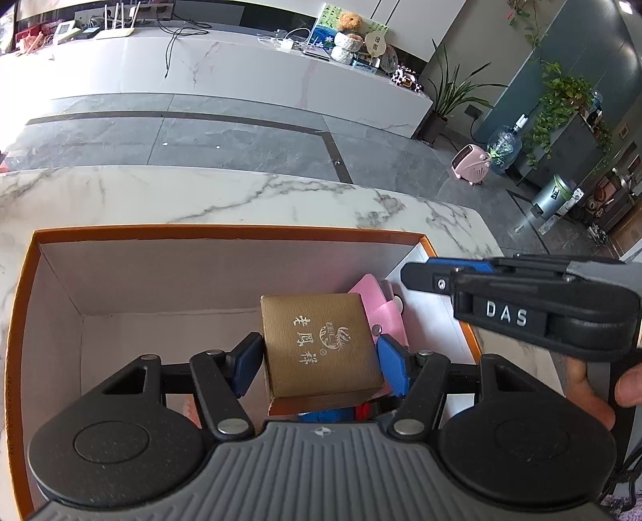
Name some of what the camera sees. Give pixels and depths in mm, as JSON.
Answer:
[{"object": "gold box", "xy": [321, 345], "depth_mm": 142}, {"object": "white marble table", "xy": [241, 192], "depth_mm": 361}]

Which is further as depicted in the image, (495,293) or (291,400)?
(291,400)

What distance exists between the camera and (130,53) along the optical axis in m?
0.89

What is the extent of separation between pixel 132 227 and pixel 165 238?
23 mm

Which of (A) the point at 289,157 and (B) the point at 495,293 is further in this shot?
(A) the point at 289,157

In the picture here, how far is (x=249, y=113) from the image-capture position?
125.0 centimetres

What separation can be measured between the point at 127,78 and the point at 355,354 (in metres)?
1.59

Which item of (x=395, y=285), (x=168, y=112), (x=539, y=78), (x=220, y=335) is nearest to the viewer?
(x=220, y=335)

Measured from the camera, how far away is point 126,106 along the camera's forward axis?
39.39 inches

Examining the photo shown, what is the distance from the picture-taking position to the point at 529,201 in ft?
7.21

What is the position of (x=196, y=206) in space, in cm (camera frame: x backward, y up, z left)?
(-32.4, 7.2, 14.5)

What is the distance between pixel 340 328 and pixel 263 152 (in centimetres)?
110.2

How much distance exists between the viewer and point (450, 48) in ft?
4.63

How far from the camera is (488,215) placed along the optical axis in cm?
158.2

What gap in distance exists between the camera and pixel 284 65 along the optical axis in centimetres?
120.4

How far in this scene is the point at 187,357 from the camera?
0.23m

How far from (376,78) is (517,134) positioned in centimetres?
142.3

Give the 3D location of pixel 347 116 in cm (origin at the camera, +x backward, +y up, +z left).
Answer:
(-153.9, 85.6, -14.7)
